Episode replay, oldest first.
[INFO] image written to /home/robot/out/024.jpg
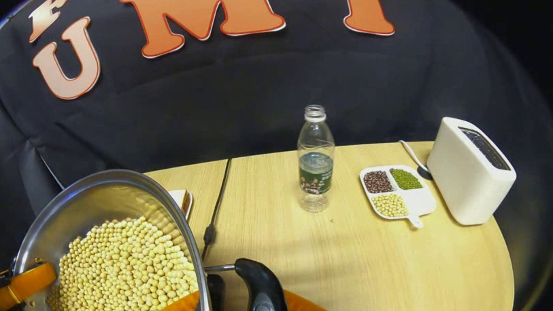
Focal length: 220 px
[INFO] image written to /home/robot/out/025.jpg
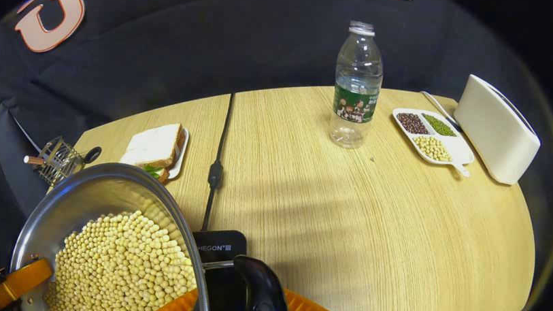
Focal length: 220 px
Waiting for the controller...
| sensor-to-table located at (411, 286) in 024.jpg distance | 10 in |
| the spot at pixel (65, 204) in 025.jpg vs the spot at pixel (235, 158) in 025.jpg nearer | The spot at pixel (65, 204) in 025.jpg |
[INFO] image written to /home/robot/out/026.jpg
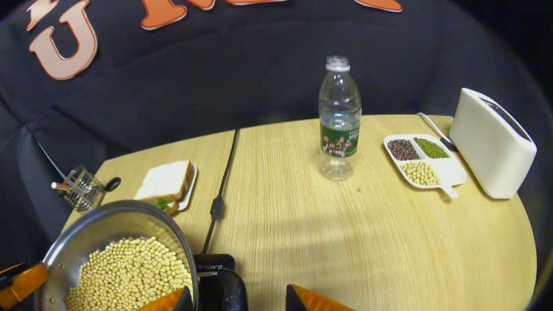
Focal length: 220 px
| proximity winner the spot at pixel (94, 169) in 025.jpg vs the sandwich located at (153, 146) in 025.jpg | The spot at pixel (94, 169) in 025.jpg |
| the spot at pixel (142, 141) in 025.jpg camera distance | 14 in |
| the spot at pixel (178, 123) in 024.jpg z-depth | 24 in |
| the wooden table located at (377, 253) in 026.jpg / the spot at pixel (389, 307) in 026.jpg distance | 3 in |
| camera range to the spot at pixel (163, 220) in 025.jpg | 7 in |
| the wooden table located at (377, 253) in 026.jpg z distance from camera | 10 in |
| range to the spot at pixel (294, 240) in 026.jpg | 11 in |
